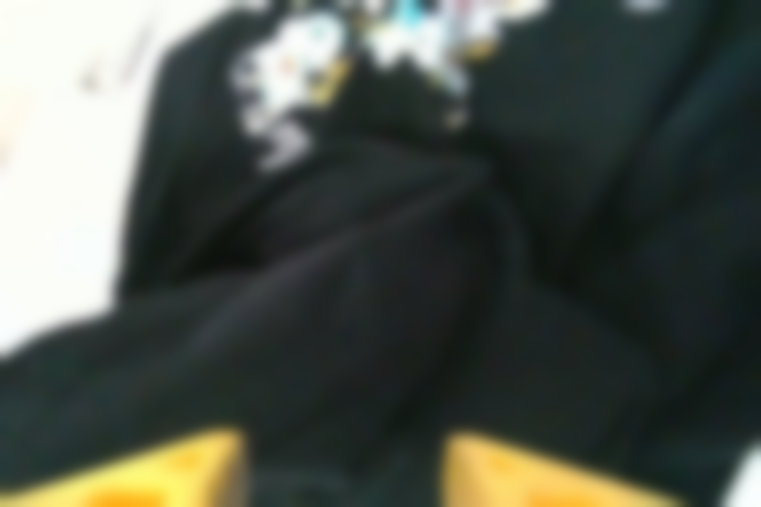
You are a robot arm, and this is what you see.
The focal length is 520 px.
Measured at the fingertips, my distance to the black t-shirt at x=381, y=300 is 6.2 cm.
